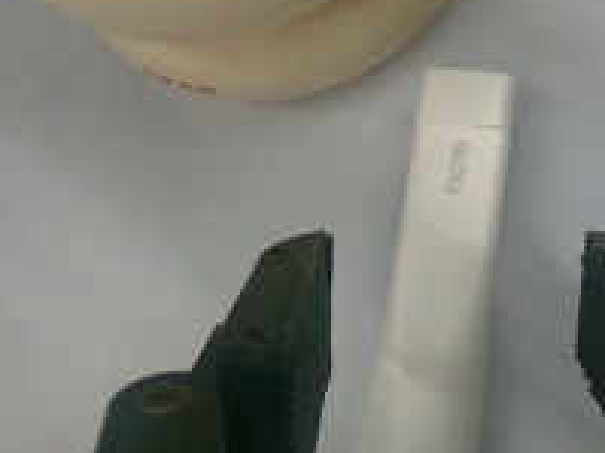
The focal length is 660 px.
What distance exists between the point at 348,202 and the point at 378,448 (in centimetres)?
5.7

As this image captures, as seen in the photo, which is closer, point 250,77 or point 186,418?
point 186,418

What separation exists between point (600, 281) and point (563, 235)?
48 millimetres

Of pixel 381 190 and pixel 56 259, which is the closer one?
pixel 381 190

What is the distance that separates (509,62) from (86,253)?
0.11m

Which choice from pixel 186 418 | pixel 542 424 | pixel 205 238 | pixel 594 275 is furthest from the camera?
pixel 205 238

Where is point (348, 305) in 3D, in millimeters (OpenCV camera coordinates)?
(11, 18, 150)

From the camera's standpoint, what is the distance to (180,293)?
0.16 metres

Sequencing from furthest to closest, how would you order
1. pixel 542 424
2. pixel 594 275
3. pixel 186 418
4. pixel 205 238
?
1. pixel 205 238
2. pixel 542 424
3. pixel 594 275
4. pixel 186 418

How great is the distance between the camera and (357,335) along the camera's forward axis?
0.488 feet

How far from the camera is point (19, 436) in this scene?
0.563 feet

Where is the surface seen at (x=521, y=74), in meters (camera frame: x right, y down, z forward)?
(0.050, -0.034, 0.145)

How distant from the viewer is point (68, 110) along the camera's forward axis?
0.594 ft

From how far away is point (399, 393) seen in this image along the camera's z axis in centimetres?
12.1

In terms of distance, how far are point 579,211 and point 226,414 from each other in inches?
3.74

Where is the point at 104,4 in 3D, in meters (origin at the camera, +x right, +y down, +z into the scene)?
(-0.032, -0.036, 0.115)

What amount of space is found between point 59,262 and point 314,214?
6.8 cm

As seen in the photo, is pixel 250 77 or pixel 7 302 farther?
pixel 7 302

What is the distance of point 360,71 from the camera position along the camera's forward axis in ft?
0.48

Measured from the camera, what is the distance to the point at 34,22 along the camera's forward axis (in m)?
0.19

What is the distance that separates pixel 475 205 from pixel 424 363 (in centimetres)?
3.2

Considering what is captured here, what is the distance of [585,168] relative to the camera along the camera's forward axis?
13.7 centimetres

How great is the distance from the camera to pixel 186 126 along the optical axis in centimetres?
17.0
